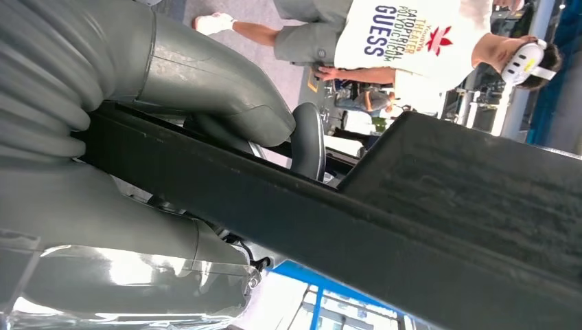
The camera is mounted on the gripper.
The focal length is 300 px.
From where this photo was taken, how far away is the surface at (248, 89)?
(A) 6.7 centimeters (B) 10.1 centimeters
B
